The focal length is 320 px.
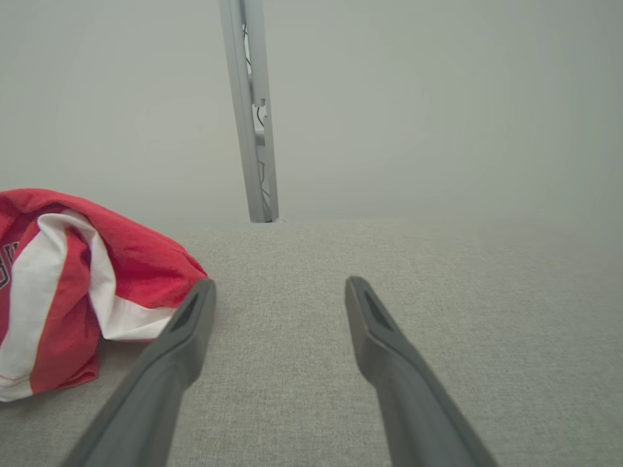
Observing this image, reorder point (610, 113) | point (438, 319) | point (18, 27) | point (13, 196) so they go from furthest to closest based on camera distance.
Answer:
point (610, 113) → point (18, 27) → point (438, 319) → point (13, 196)

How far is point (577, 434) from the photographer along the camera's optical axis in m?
0.175

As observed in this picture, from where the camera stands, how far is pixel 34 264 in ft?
0.553

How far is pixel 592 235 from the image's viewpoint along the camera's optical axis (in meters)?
0.771

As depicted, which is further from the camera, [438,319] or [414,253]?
[414,253]

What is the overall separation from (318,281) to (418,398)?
0.237m

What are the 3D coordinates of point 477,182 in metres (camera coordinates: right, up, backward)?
(0.345, 0.105, -0.718)

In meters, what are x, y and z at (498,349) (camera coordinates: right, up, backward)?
(0.130, -0.081, -0.230)

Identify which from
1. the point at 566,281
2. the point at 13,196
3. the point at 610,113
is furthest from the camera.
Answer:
the point at 610,113

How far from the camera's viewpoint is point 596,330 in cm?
24.9

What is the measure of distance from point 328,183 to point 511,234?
395 millimetres

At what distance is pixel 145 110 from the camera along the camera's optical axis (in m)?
0.635

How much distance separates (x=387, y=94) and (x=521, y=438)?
60.2 cm

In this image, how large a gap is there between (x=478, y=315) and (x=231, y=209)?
0.583m

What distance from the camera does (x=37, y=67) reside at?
0.586 metres

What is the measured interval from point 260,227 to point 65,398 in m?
0.286

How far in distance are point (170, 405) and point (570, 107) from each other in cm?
83.2

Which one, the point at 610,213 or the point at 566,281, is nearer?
the point at 566,281

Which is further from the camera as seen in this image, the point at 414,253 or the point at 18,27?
the point at 18,27

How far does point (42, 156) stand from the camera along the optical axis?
0.659 metres

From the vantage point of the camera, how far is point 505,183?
28.37 inches

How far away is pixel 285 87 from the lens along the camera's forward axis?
2.084 feet

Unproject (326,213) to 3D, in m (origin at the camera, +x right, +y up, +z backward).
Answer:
(0.031, 0.046, -0.748)
